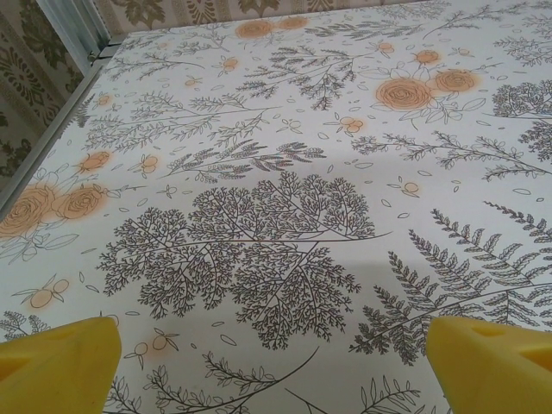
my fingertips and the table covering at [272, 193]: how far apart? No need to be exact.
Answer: 12cm
